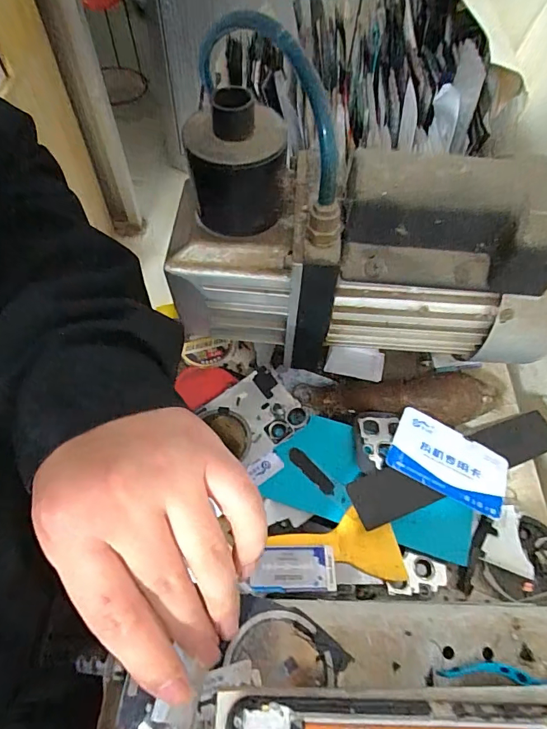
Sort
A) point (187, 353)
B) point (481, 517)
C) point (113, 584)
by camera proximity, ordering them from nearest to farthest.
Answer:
point (113, 584) → point (481, 517) → point (187, 353)

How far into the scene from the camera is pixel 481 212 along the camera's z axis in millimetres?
241

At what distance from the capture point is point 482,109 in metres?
0.519

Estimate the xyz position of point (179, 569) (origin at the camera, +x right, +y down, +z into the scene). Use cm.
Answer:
(-3.9, 8.6, 18.2)

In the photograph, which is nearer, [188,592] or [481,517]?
[188,592]

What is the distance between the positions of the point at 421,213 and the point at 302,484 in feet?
0.642

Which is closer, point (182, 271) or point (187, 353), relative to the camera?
point (182, 271)

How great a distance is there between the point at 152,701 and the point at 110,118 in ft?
4.773

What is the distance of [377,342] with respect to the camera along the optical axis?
0.318 meters

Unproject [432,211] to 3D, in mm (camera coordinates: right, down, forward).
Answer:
(88, -85, 240)

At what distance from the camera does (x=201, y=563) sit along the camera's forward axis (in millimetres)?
182

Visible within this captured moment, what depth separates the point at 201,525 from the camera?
181 mm

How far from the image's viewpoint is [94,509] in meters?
0.163

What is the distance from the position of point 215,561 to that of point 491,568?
0.705 feet

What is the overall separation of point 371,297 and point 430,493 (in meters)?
0.145

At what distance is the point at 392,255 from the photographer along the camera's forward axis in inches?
10.31

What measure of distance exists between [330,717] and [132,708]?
10.0 cm

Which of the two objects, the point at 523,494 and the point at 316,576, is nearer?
the point at 316,576

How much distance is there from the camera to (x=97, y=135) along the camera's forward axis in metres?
1.327

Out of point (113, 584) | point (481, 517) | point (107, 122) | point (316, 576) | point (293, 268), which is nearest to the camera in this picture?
point (113, 584)

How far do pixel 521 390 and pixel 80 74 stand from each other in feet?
4.347

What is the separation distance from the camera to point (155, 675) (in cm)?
17.4

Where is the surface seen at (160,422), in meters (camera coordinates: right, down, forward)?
(-0.050, 0.026, 0.193)
